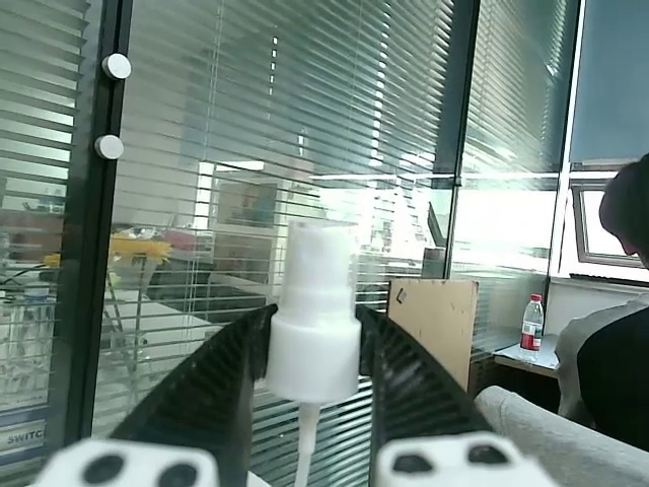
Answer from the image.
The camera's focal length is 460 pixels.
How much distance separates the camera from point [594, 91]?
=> About 162.8 centimetres.
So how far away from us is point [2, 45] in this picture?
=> I'd say 48.9 centimetres.
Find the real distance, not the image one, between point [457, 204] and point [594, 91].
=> Somewhere around 88.3 centimetres.
